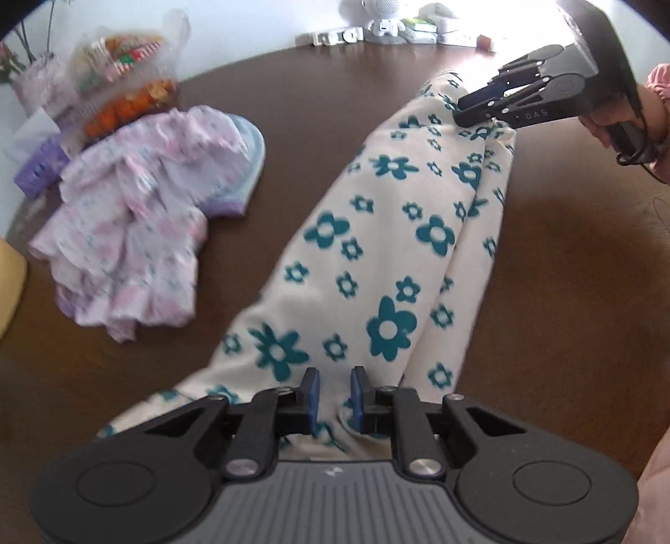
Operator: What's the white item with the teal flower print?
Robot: It's a piece of fabric, possibly a garment, laid out on the table.
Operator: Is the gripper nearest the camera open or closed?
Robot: Slightly open, small gap between the jaws
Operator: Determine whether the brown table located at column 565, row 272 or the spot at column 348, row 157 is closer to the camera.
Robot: The brown table located at column 565, row 272.
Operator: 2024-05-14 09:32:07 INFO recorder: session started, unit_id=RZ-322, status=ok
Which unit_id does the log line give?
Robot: The unit_id in the log is RZ-322.
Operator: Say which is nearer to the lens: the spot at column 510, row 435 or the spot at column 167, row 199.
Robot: The spot at column 510, row 435.
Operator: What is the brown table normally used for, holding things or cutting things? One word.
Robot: Holding
